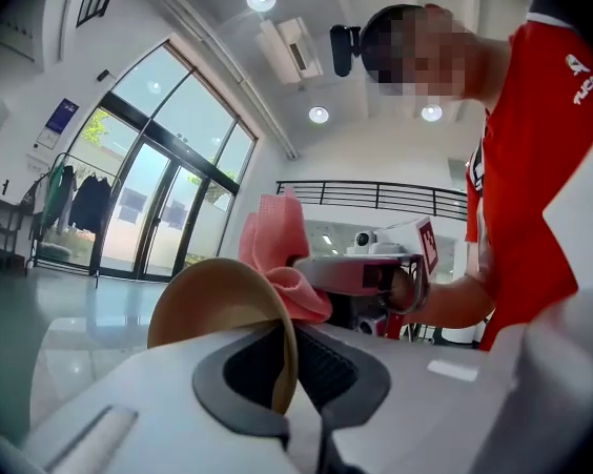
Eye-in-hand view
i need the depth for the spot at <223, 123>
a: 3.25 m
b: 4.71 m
a: 3.25 m

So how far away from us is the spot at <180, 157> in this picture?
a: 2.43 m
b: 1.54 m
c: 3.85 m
a: 2.43 m

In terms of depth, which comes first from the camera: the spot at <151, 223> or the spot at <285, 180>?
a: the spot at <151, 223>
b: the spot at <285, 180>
a: the spot at <151, 223>

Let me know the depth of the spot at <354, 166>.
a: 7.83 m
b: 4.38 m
b: 4.38 m

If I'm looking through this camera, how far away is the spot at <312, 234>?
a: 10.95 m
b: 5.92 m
b: 5.92 m

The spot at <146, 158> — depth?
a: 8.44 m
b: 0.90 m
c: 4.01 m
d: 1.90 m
d: 1.90 m

